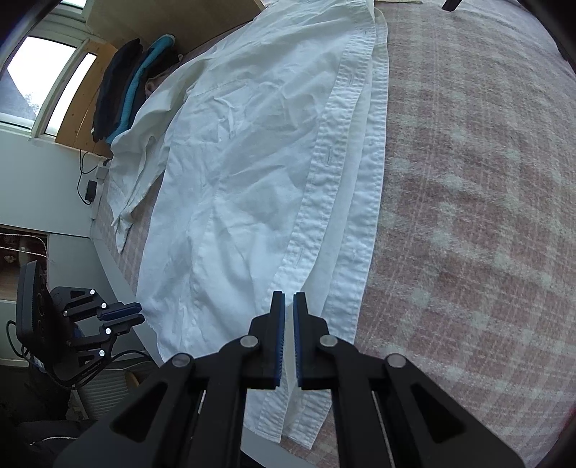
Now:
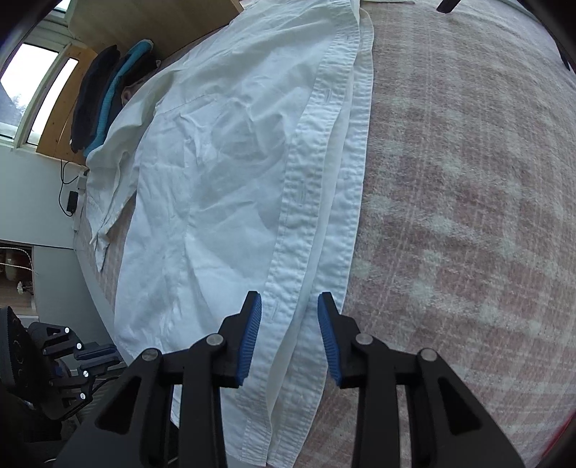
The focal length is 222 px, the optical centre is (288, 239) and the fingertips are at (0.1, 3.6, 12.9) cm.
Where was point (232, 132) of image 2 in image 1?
[266, 107]
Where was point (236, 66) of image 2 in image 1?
[266, 54]
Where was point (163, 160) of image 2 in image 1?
[197, 137]
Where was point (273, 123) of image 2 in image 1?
[304, 102]
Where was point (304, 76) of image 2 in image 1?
[330, 62]
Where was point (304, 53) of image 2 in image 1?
[328, 45]
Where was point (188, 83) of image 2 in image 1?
[220, 70]
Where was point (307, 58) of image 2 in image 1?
[331, 49]
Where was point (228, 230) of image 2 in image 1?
[260, 190]
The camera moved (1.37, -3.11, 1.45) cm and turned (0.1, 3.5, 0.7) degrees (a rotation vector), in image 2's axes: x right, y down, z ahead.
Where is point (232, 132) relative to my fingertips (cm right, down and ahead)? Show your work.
Same point in image 1: (266, 107)
Lens distortion: too large to triangulate
Estimated depth: about 15.8 cm
Right of the camera: about -4.5 cm
Down from the camera: about -8.6 cm
Offset = (right, down, depth) - fingertips = (-4.5, -8.6, 15.8) - (0.1, 3.6, 12.9) = (-4.6, -12.2, 2.9) cm
If I closed now, would that point be between the fingertips? no
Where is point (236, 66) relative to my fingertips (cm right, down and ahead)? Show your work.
Same point in image 1: (266, 54)
Lens distortion: too large to triangulate
Estimated depth: about 17.0 cm
Right of the camera: about -5.3 cm
Down from the camera: about -17.7 cm
Offset = (right, down, depth) - fingertips = (-5.3, -17.7, 17.0) - (0.1, 3.6, 12.9) = (-5.4, -21.3, 4.1) cm
If I closed now, would that point be between the fingertips? no
